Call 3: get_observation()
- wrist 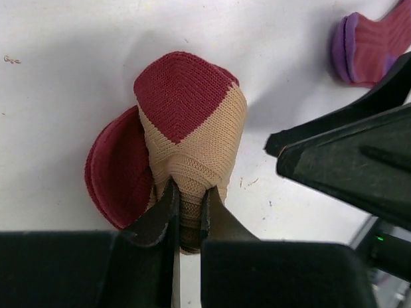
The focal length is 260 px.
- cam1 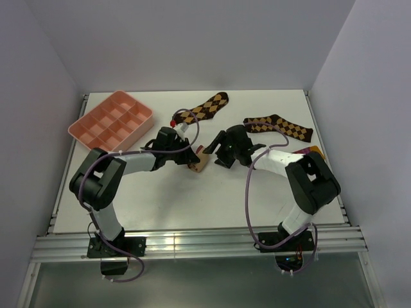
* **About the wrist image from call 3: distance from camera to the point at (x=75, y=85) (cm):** 13.5
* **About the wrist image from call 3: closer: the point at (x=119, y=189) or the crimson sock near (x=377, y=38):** point at (x=119, y=189)
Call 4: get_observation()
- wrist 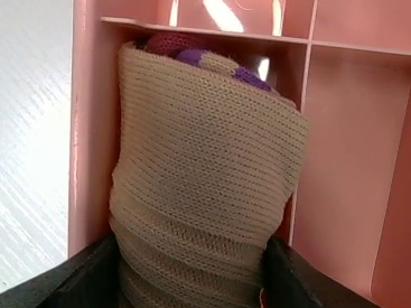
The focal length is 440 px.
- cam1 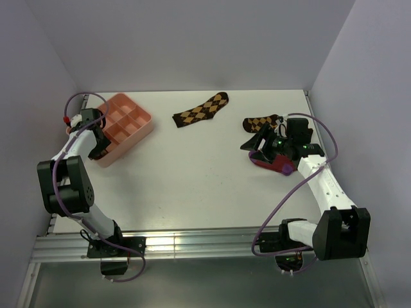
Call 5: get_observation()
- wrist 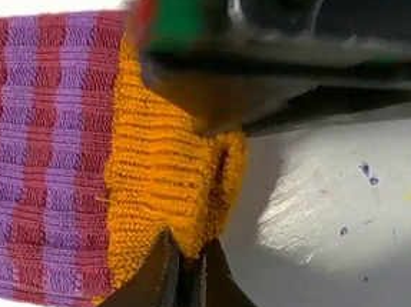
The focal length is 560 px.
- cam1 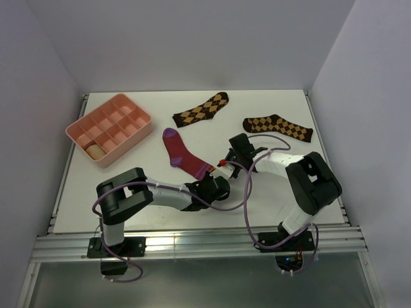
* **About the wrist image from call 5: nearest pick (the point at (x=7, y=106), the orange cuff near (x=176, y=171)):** orange cuff near (x=176, y=171)
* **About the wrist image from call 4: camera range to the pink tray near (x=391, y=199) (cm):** 19.6
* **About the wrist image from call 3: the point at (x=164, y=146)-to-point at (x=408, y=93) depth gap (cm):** 4.3
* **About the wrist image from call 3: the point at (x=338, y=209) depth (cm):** 35.7
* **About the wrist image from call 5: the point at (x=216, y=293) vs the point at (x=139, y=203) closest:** point at (x=216, y=293)
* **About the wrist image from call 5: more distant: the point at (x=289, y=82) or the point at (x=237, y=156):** point at (x=237, y=156)
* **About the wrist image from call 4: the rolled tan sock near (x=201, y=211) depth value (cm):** 12.3
